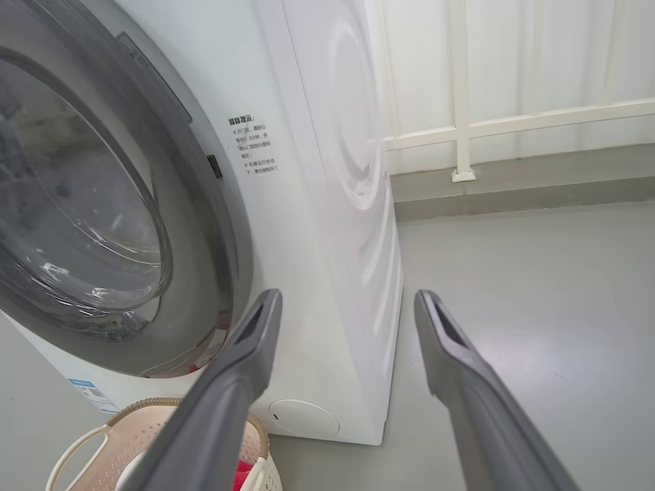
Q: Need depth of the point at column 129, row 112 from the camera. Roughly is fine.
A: 24 cm
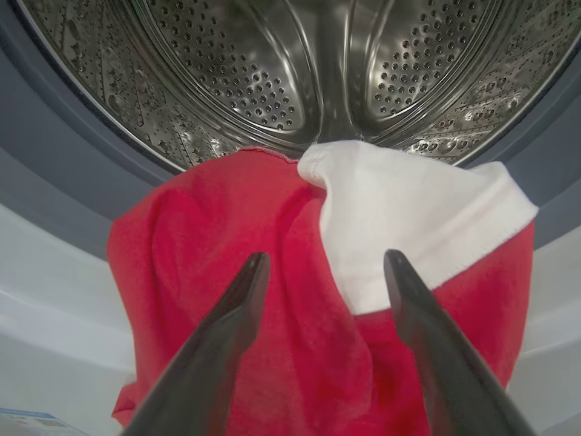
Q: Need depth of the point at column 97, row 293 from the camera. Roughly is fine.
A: 17 cm
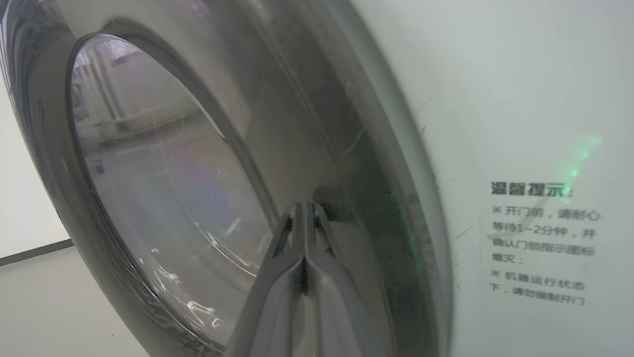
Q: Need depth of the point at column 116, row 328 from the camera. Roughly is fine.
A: 81 cm
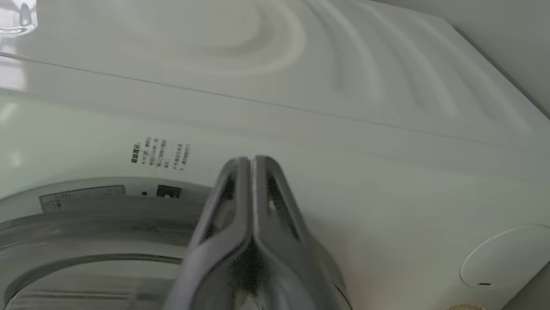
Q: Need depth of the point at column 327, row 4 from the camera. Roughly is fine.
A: 66 cm
